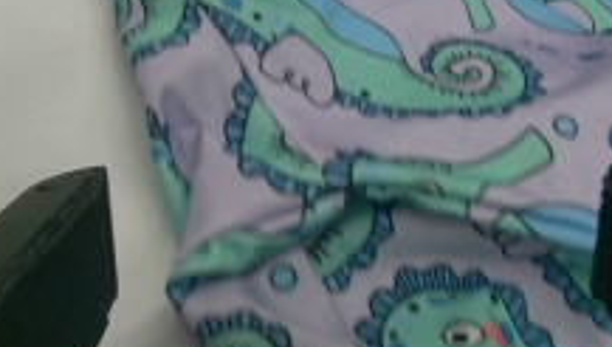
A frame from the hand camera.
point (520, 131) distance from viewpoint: 15.7 centimeters
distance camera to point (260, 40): 16.5 centimeters
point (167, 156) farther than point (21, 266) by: 7.8 centimeters
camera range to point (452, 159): 15.4 centimeters
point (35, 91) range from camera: 15.6 centimeters
